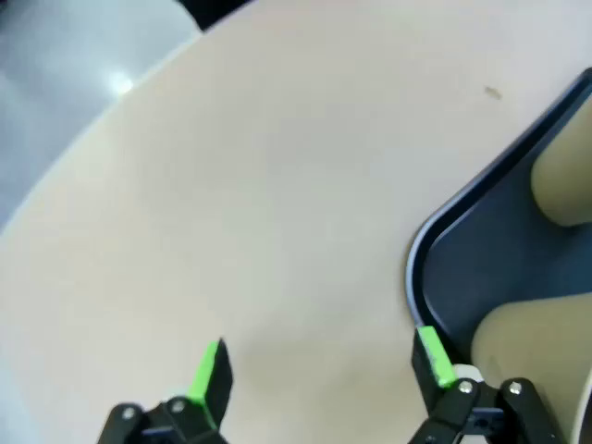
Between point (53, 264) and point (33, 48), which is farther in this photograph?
point (33, 48)

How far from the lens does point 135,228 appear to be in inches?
11.10

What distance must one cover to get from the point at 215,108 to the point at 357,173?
5.52 inches

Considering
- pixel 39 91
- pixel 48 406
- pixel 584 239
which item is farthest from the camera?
pixel 39 91

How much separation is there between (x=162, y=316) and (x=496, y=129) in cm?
31.8

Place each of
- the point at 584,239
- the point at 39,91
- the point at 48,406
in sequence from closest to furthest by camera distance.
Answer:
the point at 584,239 → the point at 48,406 → the point at 39,91

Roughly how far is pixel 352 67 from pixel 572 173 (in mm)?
196

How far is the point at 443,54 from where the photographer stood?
0.837ft

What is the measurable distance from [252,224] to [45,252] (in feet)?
0.819

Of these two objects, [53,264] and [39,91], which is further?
[39,91]

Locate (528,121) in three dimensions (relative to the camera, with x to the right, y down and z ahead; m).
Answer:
(0.200, -0.090, 0.230)

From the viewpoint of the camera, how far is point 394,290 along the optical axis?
0.232 m

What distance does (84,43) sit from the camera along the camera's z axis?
1.566 meters

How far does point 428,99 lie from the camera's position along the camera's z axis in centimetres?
25.0

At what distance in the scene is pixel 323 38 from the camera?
0.280 metres

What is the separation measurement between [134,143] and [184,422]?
0.935 ft

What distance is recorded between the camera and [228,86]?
289mm

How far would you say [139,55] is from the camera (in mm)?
1452

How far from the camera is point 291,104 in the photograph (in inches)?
10.75

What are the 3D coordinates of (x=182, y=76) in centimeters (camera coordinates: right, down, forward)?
(-11.2, -15.2, 30.4)

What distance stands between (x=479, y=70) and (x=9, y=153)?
7.868 feet

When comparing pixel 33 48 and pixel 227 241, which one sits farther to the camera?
pixel 33 48

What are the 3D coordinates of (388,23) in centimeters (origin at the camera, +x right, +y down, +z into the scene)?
(8.9, -19.2, 27.0)
